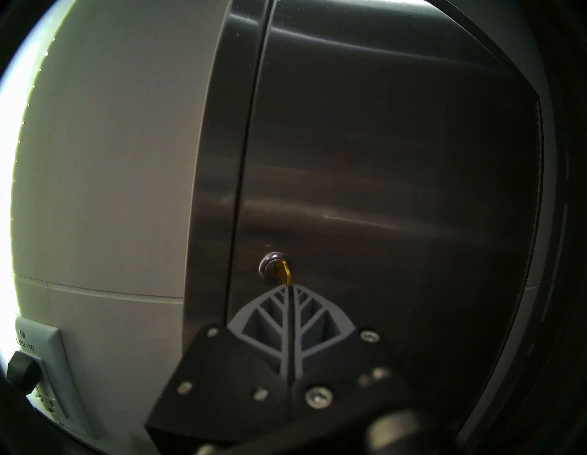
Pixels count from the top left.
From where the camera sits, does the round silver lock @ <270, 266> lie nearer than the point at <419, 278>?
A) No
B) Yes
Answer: B) Yes
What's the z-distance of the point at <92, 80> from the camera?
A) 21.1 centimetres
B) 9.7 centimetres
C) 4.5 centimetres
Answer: B) 9.7 centimetres
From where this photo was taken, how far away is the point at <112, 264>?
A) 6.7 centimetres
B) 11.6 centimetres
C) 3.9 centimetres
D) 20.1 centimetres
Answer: B) 11.6 centimetres
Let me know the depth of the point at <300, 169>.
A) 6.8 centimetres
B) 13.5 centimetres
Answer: B) 13.5 centimetres
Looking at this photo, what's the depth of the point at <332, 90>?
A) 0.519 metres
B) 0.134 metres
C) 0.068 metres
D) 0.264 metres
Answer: B) 0.134 metres
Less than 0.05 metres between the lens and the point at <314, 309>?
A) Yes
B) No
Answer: B) No
